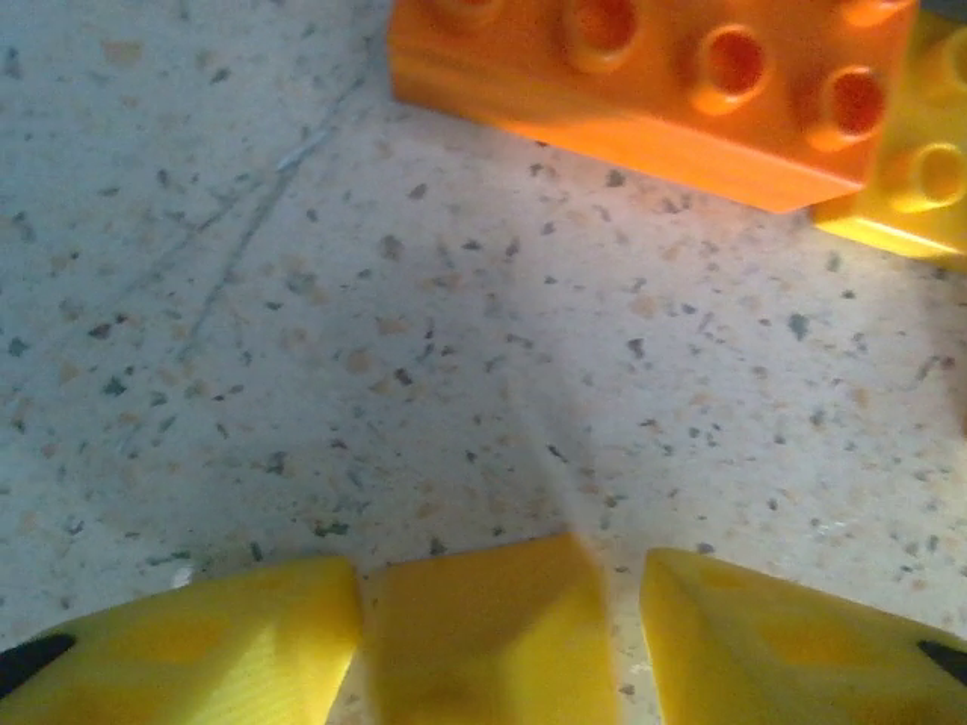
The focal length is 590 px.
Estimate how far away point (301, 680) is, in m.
0.07
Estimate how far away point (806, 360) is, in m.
0.10
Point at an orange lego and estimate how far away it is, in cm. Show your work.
Pixel: (750, 101)
Edge pixels: (426, 105), (884, 105)
Span in pixels = 884 - 426 = 458 px
Physical span: about 5.9 cm
Distance = focal length * physical span / span in pixels = 590 * 5.9 / 458 = 7.6 cm
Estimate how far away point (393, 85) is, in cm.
8.1
